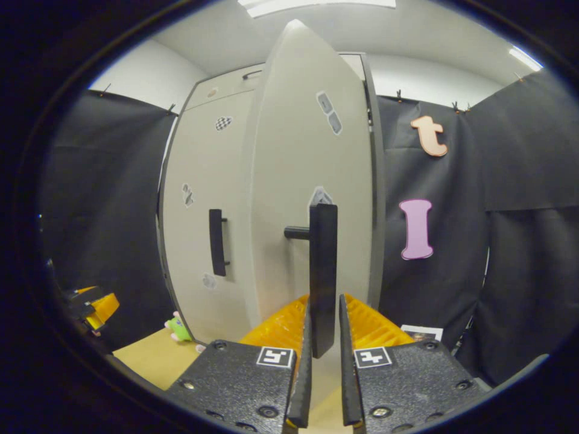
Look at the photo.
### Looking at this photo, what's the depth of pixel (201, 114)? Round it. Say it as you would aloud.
Forty-two centimetres

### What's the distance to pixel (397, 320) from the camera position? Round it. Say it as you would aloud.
Seventy-four centimetres

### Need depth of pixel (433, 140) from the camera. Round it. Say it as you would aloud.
Seventy centimetres

